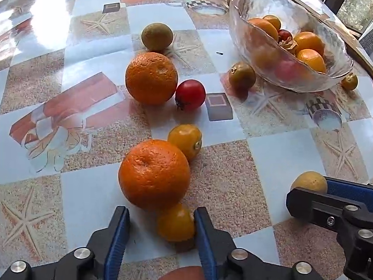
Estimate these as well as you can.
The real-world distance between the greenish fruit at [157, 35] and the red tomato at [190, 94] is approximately seven centimetres.
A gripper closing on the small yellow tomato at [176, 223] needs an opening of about two centimetres.
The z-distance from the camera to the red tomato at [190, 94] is fourteen centimetres.
